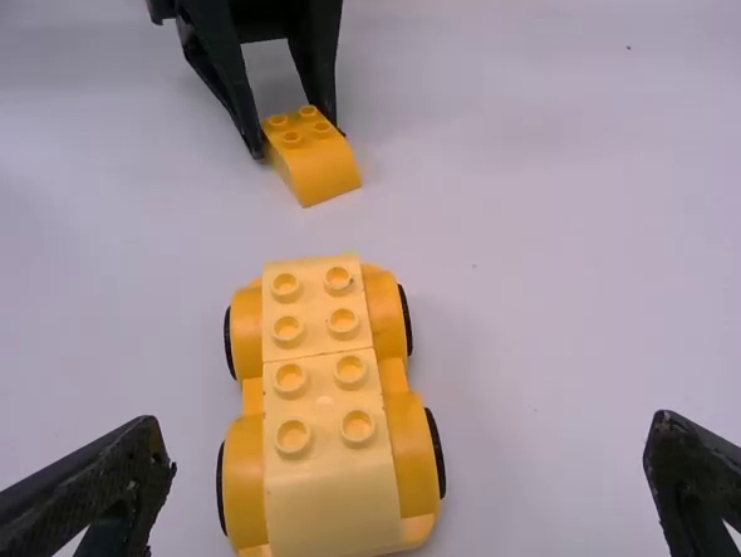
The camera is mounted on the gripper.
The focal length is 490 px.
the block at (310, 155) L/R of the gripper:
Left.
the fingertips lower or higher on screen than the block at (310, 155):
Lower.
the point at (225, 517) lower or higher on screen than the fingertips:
Lower.
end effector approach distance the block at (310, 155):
6 in.
